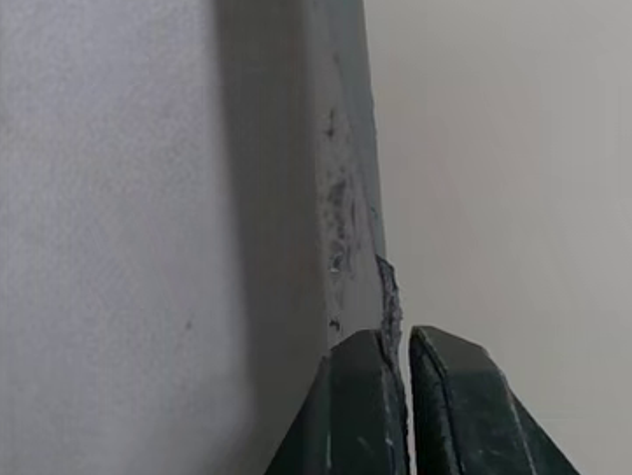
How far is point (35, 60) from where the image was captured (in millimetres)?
131

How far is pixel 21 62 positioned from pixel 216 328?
0.064 meters

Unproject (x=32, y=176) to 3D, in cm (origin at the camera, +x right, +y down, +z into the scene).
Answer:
(-5.0, -1.1, 12.3)

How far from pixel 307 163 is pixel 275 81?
0.018 meters

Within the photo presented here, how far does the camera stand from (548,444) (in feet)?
0.227

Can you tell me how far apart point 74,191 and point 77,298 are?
0.79 inches

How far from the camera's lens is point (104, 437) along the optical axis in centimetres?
10.6

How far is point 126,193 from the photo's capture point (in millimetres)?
123

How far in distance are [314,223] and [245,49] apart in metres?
0.038

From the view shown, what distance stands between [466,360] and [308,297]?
36mm

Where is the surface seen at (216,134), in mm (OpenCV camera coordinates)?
(-18, -18, 127)

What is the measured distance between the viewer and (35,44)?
5.22 inches

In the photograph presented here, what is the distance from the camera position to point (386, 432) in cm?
7.1

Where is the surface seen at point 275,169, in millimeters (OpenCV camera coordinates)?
(-7, -12, 120)

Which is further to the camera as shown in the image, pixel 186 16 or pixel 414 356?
pixel 186 16

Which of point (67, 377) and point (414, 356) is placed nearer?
point (414, 356)

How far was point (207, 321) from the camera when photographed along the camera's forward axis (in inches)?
4.45

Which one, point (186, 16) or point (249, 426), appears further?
point (186, 16)

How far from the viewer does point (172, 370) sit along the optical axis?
0.110 meters

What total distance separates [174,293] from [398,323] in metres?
0.039

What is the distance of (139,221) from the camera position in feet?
0.396
